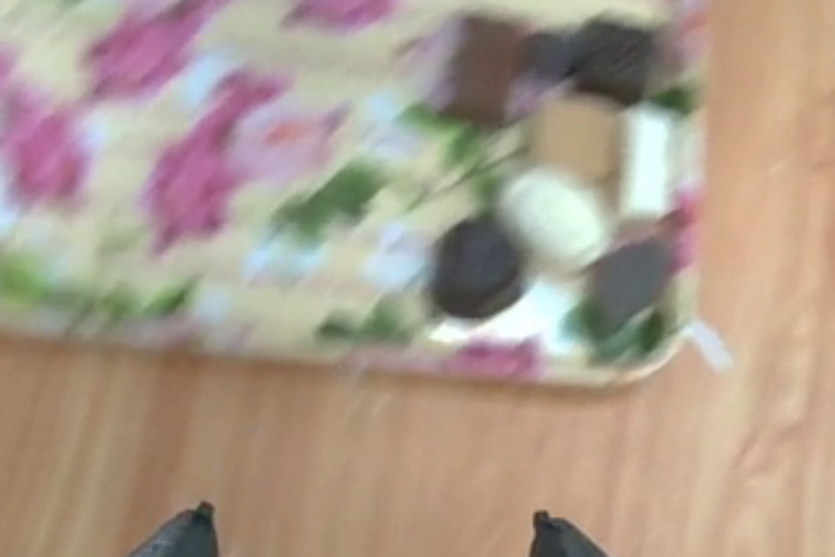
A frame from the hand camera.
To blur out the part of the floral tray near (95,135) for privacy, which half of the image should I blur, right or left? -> left
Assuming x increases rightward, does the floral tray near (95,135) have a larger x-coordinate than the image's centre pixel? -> no
